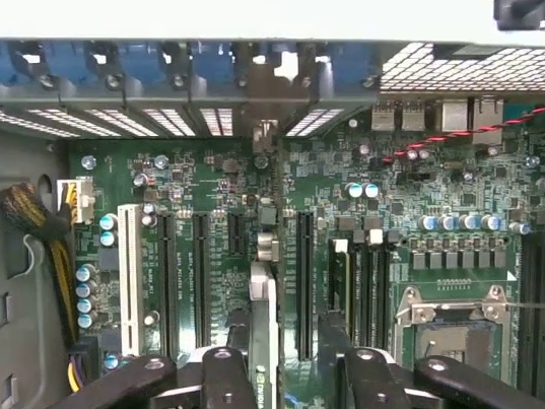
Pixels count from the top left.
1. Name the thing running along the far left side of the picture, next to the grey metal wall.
A bundle of black and yellow cables
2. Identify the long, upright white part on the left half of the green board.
It is a white expansion slot.
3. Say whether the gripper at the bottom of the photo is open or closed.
I can't tell for sure
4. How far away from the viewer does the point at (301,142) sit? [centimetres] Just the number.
24.0
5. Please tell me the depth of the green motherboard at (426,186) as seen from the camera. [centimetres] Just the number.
24.8
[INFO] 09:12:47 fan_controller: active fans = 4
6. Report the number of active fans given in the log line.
The log line gives 4 active fans.
